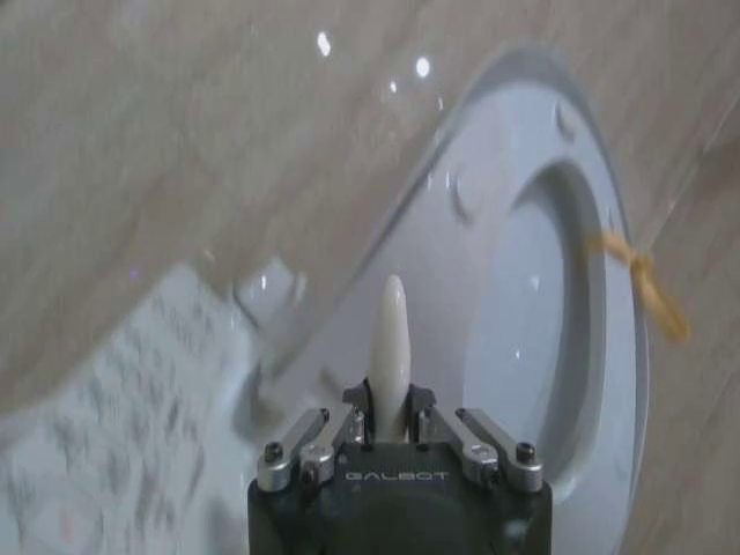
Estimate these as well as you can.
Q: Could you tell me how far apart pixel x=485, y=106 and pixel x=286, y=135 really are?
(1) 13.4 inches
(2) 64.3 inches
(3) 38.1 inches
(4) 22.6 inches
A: 1
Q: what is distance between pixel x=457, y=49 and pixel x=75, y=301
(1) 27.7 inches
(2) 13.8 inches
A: 1
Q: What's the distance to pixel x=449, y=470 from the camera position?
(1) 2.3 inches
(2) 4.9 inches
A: 2
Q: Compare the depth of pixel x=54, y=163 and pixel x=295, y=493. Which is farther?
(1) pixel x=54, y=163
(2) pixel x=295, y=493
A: 1
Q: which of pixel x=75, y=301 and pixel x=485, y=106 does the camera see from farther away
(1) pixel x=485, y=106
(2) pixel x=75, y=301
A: 2
